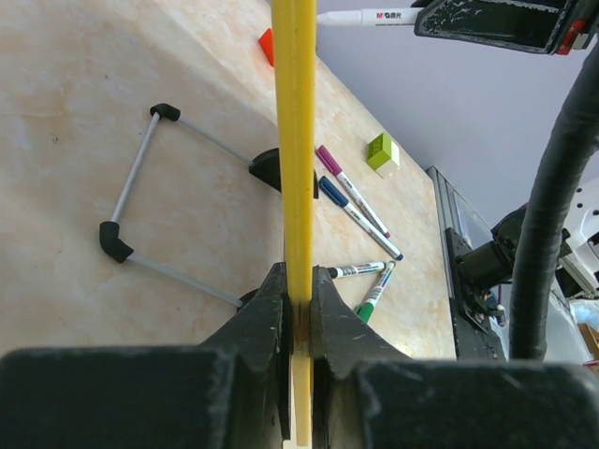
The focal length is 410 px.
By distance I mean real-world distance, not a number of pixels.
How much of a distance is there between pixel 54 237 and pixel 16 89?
10.5 cm

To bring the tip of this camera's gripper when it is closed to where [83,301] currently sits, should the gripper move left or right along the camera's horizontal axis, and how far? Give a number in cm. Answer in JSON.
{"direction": "left", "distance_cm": 11.3}

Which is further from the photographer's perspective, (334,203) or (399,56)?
(399,56)

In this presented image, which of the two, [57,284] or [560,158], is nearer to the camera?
[560,158]

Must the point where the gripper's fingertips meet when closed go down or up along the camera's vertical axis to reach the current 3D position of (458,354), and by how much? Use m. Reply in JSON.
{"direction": "down", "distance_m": 0.136}

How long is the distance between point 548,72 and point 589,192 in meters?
0.324

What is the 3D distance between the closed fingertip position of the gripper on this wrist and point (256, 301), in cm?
4.2

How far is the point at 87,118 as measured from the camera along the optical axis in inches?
10.89

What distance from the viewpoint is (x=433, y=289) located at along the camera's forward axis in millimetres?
535

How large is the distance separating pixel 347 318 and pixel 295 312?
1.8cm

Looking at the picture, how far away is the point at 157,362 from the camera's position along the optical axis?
0.034 meters

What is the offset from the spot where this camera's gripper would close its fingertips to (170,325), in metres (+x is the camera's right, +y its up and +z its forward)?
(-0.076, -0.040, 0.089)

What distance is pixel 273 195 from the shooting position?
0.388 meters

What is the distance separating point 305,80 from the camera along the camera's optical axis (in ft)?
0.232

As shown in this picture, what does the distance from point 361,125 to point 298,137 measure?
63.5cm

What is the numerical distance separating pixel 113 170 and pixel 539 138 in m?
0.809

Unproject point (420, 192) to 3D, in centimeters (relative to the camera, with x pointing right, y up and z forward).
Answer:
(21.7, 5.8, 72.4)

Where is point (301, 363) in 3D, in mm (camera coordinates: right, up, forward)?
(1, -41, 118)

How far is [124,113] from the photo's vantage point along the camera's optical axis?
0.999ft

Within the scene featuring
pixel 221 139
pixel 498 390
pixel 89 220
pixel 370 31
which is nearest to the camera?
pixel 498 390

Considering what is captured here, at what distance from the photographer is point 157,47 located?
0.382 meters

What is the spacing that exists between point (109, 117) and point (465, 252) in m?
0.582

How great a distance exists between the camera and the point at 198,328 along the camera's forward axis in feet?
0.821

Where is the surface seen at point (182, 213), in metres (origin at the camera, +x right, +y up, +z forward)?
(-0.084, 0.008, 0.292)

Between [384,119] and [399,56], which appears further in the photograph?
[384,119]

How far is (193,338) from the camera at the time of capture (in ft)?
0.799

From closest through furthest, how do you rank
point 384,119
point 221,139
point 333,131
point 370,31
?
1. point 221,139
2. point 333,131
3. point 370,31
4. point 384,119
